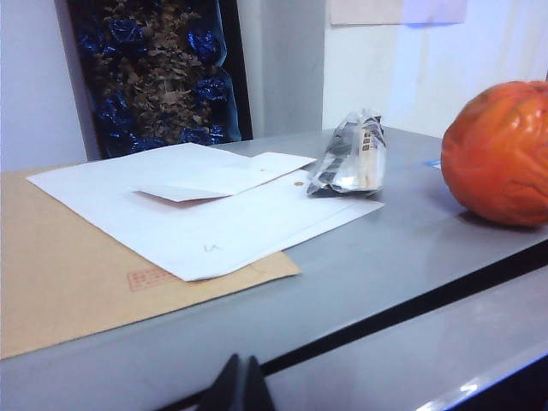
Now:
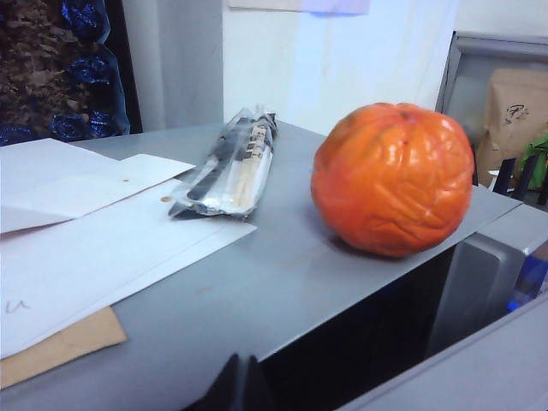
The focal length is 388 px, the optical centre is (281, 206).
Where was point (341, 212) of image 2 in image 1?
[476, 181]
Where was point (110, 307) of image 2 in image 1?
[282, 251]
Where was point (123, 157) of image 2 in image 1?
[253, 155]
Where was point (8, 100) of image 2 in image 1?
[146, 116]
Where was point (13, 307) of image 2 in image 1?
[209, 248]
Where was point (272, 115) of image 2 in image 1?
[378, 117]
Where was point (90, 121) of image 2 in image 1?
[209, 133]
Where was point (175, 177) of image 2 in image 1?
[301, 168]
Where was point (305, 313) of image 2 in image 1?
[449, 265]
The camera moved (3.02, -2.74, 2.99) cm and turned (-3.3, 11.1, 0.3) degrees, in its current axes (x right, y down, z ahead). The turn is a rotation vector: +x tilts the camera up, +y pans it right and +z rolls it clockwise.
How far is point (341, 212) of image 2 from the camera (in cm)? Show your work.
In image 1: (476, 181)
Lens distortion: small
Corrected for the turn = (476, 181) rotated by (3.3, -11.1, -0.3) degrees = (390, 160)
Shift in y = 160 - 212 = -52 px
Pixels from centre = 160 - 206 = -46 px
Depth = (focal length * move down - pixels from centre * move ahead) / shift = (388 * (-2.74) - (-46) * 2.99) / (-52) = (-1063.12 - (-137.54)) / (-52) = -925.58 / (-52) = 17.8 cm
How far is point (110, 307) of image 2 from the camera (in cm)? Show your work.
In image 1: (282, 251)
Lens distortion: small
Corrected for the turn = (282, 251) rotated by (3.3, -11.1, -0.3) degrees = (206, 229)
Shift in x = 206 - 110 = 96 px
Pixels from centre = 206 - 281 = -75 px
Depth = (focal length * move right - pixels from centre * move ahead) / shift = (388 * 3.02 - (-75) * 2.99) / 96 = (1171.76 - (-224.25)) / 96 = 1396.01 / 96 = 14.5 cm
